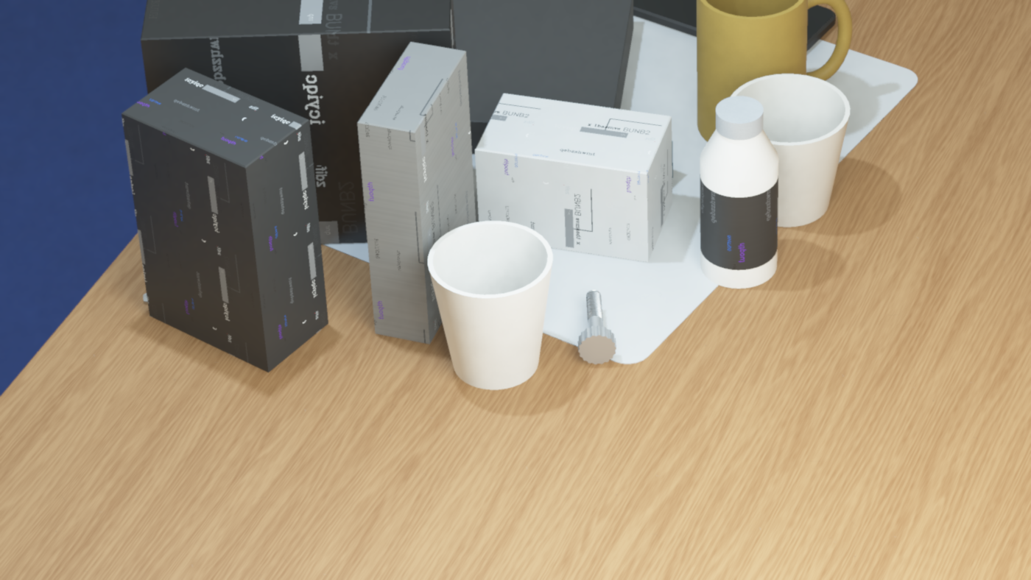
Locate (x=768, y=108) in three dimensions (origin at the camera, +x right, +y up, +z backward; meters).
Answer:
(0.169, 0.121, -2.171)

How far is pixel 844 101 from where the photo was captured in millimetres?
2136

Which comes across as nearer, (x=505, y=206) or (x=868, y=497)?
(x=868, y=497)

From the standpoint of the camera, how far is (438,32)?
6.746 ft

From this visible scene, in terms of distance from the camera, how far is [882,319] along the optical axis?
2079 millimetres

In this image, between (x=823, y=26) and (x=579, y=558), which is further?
(x=823, y=26)

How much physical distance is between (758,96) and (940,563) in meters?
0.399

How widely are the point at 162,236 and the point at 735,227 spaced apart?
364 mm

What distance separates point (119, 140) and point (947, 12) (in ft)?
5.040

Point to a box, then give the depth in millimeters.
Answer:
(577, 174), 2104 millimeters

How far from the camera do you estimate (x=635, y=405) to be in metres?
2.022

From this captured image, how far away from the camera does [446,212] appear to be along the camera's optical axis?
205.9 centimetres

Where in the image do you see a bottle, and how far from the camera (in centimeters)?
(739, 197), 206.3 centimeters

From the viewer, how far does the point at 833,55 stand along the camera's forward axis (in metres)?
2.238

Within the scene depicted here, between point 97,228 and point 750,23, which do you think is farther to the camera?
point 97,228

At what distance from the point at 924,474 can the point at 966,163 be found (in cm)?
32.0

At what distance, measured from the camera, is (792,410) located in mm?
2013

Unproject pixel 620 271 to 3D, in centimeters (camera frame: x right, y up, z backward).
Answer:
(6.9, 1.2, -212.7)

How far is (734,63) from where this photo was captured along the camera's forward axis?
217.7 centimetres
